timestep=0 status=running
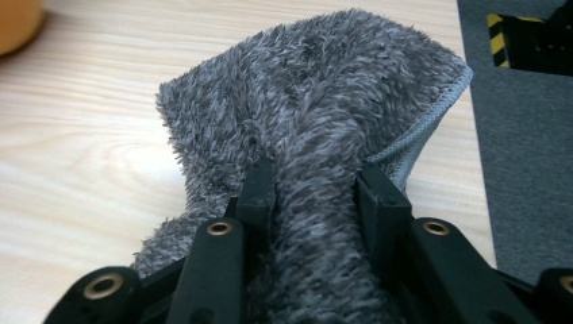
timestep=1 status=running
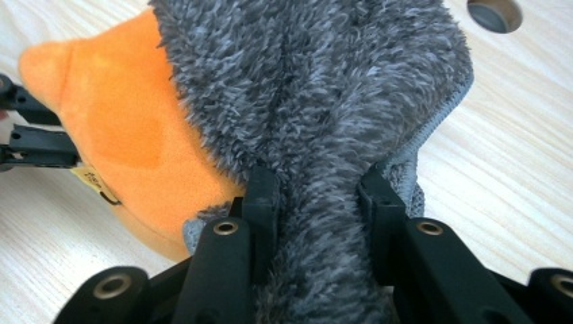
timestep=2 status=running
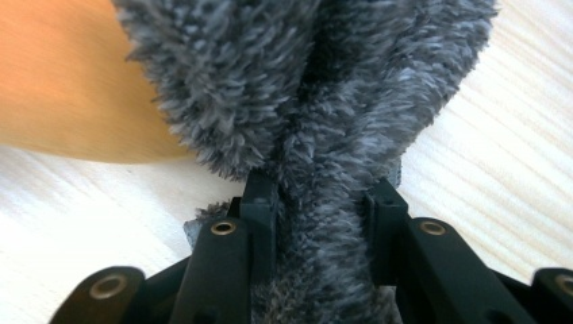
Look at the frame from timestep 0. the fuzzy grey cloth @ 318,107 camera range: 0.092 metres
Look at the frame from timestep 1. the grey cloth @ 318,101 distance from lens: 0.090 metres
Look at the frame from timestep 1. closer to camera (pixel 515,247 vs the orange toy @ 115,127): the orange toy @ 115,127
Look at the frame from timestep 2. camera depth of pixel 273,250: 0.076 metres
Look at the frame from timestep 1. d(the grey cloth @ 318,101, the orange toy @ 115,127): 0.071 metres
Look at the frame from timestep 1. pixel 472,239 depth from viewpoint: 0.194 metres
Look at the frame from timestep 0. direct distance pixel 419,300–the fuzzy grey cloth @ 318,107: 0.058 metres
